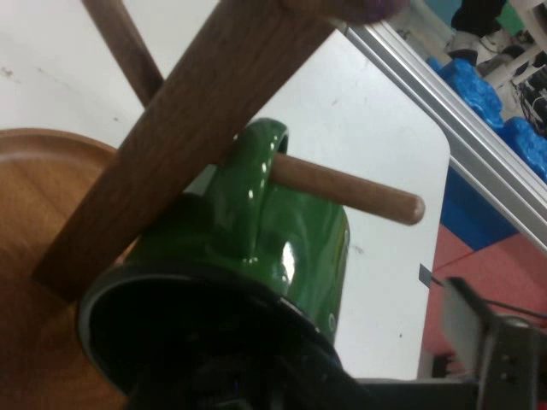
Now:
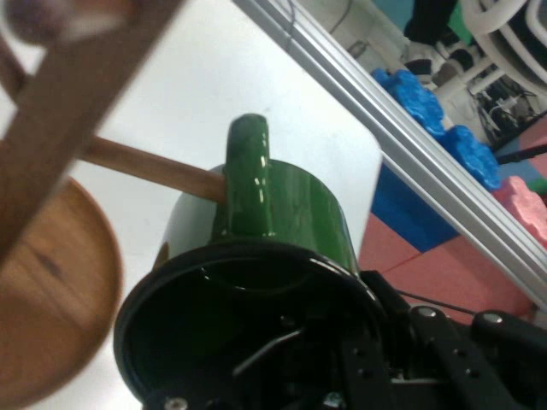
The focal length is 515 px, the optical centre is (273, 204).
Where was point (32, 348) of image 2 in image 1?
hidden
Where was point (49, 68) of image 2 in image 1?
[204, 66]
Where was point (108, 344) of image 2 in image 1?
hidden
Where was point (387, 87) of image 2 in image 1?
[445, 77]
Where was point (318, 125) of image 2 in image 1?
[387, 119]
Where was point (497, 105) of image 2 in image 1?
[540, 95]
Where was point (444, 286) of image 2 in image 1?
[496, 286]
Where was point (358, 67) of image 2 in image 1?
[417, 57]
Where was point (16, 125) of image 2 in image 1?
[150, 130]
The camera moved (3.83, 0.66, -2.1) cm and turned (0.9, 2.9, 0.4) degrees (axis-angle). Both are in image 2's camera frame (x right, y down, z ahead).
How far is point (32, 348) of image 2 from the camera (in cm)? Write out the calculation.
In image 1: hidden, so can't triangulate
Depth ≈ 25.6 cm
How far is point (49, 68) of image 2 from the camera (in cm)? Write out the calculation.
In image 1: (204, 66)
Lens distortion: small
Without the rotation = (204, 66) rotated by (-0.9, -2.9, -0.4) degrees = (177, 74)
Shift in x = 177 − 49 = 128 px
Pixels from centre = 177 − 273 = -96 px
Depth = (focal length × move right − pixels from centre × move ahead) / shift = (515 × 3.83 − (-96) × (-2.1)) / 128 = (1972.45 − 201.6) / 128 = 1770.85 / 128 = 13.8 cm
